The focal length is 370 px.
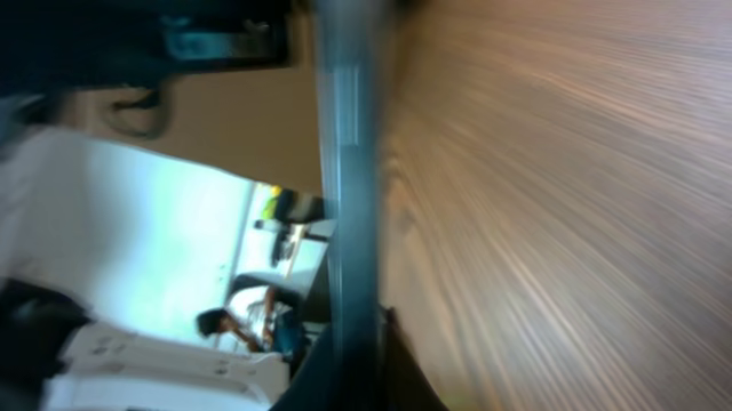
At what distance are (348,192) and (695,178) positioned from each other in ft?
0.807

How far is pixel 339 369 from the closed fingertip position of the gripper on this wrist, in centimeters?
3.0

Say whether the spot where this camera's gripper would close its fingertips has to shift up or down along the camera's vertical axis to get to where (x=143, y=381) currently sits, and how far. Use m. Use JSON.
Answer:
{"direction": "down", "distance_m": 0.115}

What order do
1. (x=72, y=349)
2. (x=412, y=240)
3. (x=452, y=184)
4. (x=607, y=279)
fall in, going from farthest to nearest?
(x=412, y=240) → (x=452, y=184) → (x=72, y=349) → (x=607, y=279)

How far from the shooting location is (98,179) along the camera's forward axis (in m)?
2.453

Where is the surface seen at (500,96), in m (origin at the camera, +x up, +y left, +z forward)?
(0.122, -0.155, 0.415)

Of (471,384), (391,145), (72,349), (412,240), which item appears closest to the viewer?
(72,349)

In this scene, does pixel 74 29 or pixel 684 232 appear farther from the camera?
pixel 684 232

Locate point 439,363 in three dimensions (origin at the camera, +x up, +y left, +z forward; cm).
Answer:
(-18.1, -8.8, 42.0)

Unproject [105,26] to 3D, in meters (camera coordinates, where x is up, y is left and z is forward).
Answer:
(0.051, 0.073, 0.105)

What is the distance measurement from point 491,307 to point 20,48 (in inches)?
14.35

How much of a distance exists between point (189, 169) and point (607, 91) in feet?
8.685

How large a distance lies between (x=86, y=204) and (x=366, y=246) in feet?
10.031

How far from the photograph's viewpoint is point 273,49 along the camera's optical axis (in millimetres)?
147

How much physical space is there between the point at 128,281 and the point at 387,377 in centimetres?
315.8

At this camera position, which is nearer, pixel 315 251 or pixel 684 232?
pixel 684 232

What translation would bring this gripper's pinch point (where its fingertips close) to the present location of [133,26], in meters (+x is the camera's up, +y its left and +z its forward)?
(0.088, 0.068, 0.015)

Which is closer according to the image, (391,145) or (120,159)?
(391,145)

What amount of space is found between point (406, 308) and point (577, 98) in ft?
1.118

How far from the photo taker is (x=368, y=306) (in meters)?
0.067

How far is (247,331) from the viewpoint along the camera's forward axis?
272.9 cm

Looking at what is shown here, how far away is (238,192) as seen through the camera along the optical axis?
8.668 feet

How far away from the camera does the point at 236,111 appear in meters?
0.758

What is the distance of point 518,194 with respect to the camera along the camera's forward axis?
13.95 inches

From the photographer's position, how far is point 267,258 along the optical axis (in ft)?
9.163

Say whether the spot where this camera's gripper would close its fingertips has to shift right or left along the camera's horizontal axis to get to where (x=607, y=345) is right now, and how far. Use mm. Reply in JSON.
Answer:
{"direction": "right", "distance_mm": 161}

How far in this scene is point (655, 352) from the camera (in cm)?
21.4
